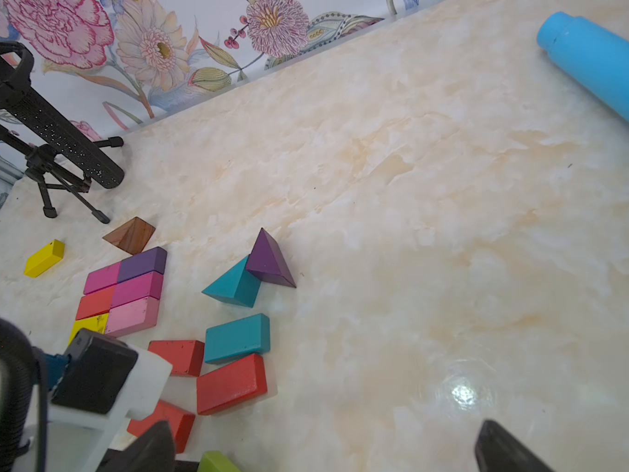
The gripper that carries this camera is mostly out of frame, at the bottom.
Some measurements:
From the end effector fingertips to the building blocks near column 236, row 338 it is 196 millimetres.
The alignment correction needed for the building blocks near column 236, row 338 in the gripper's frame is 79 millimetres to the left and 88 millimetres down.
